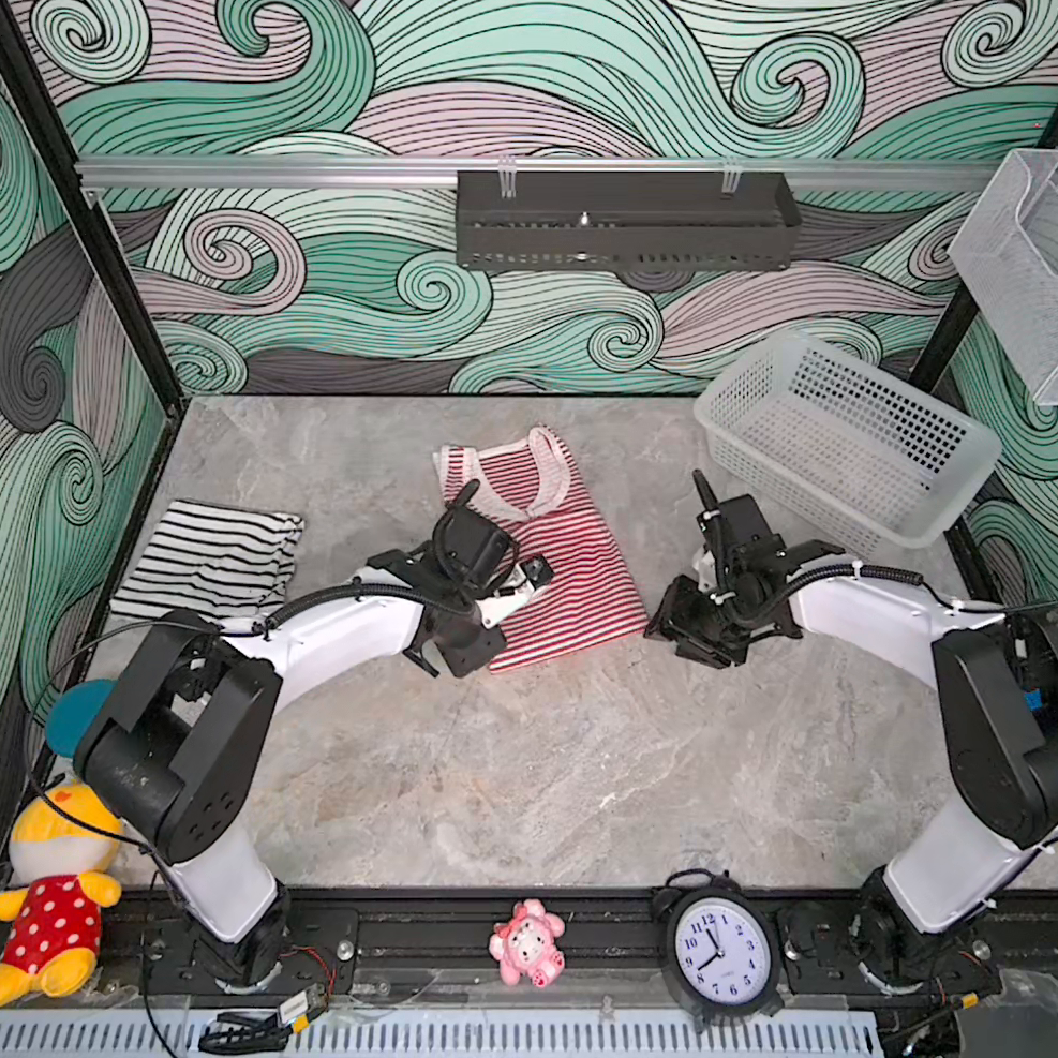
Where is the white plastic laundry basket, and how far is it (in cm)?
(857, 444), 116.7 cm
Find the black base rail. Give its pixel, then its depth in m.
(332, 944), 0.747 m
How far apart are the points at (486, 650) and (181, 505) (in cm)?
51.3
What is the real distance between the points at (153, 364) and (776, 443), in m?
0.953
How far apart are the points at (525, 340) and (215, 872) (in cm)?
83.2
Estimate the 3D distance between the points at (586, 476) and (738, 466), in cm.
21.3
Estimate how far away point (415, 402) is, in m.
1.232
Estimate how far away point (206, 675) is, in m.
0.509
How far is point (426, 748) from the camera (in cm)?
88.1
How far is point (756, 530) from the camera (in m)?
0.770
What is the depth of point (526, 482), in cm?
112.1
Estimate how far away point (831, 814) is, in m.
0.836
